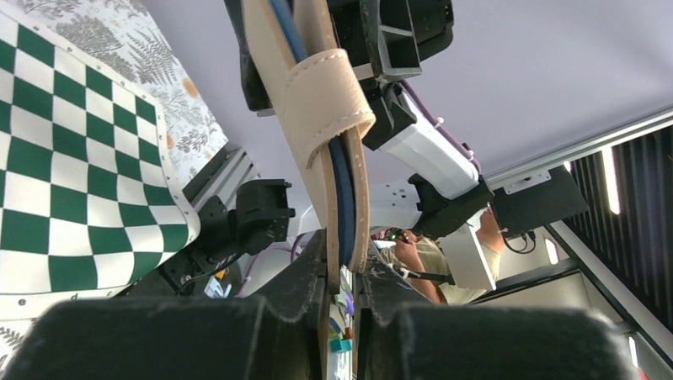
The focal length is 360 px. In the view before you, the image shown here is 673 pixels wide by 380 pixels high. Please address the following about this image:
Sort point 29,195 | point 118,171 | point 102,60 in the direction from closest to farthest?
point 29,195 → point 118,171 → point 102,60

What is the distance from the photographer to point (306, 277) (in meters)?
0.093

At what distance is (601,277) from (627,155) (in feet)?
6.107

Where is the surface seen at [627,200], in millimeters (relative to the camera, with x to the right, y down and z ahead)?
(3025, 110, 3634)

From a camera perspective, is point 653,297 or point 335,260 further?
point 653,297

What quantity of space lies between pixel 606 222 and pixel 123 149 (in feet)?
16.991

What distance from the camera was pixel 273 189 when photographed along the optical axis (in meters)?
0.500

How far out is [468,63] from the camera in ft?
2.289

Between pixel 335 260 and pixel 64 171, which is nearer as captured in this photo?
pixel 335 260

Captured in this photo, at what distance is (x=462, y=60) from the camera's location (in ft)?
2.282

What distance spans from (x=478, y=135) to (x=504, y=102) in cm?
8.4

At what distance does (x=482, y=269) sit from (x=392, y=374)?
1.129 meters

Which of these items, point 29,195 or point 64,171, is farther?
point 64,171

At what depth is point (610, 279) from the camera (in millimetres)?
4384

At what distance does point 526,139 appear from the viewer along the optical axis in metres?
0.775

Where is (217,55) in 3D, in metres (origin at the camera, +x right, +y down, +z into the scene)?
(-0.234, -0.267, 0.720)

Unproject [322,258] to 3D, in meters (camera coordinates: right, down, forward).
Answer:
(-0.004, 0.021, 0.109)

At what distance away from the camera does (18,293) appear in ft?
0.971

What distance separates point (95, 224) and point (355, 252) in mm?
383

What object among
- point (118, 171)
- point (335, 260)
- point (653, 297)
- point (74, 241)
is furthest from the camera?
point (653, 297)

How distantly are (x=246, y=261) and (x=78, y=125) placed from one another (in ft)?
1.067

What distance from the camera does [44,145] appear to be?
367mm

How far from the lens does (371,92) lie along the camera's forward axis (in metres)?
0.329
